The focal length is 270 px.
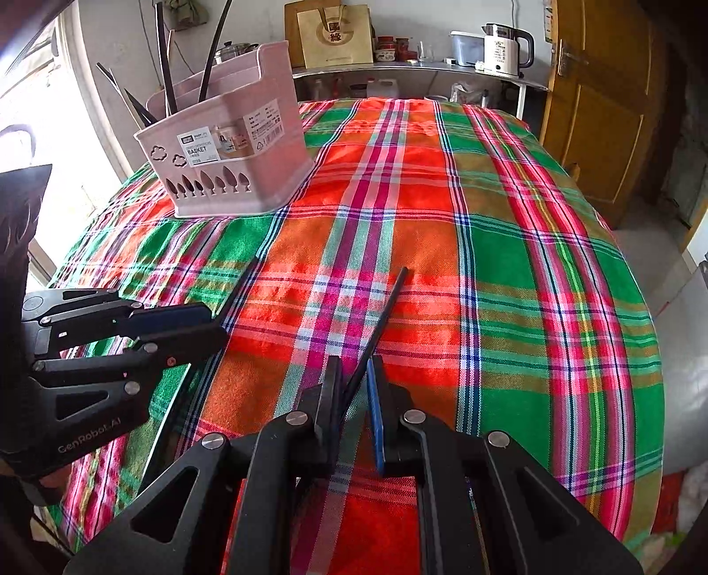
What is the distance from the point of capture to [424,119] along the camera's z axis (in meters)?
0.329

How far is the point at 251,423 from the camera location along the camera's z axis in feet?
0.385

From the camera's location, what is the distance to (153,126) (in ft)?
0.499

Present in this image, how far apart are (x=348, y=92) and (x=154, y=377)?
1.514 m

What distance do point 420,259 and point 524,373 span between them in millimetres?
90

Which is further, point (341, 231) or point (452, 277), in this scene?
point (341, 231)

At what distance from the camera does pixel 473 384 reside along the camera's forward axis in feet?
0.380

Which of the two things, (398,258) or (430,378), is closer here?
(430,378)

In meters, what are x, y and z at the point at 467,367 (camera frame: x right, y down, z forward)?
(0.056, 0.034, 0.121)

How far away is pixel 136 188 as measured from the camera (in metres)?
0.345

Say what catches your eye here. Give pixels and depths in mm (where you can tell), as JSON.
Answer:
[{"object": "kettle", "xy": [505, 49]}, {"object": "wooden door", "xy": [598, 111]}, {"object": "black chopstick", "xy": [244, 283], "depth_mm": 172}]

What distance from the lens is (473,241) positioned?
16.5 centimetres

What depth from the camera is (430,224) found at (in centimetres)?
17.8

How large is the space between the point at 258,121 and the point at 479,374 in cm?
21.5

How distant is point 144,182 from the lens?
348mm

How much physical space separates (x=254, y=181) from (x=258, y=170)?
1.1 centimetres

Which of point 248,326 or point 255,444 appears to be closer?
point 255,444

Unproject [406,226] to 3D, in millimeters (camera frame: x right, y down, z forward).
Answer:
(37, -48, 180)
